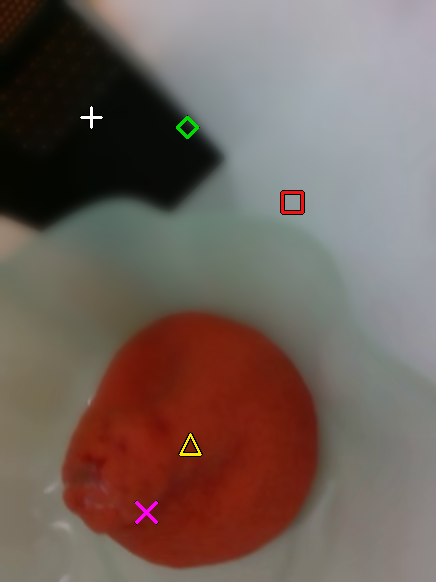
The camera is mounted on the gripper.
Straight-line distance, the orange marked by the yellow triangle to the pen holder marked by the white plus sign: 0.111 m.
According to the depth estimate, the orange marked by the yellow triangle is 0.161 m from the camera.
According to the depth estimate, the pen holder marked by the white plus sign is 0.186 m from the camera.
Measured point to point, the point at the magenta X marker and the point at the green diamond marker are 0.139 m apart.
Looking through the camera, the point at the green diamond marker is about 0.215 m away.
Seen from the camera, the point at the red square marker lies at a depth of 0.234 m.
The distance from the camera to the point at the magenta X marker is 0.159 m.
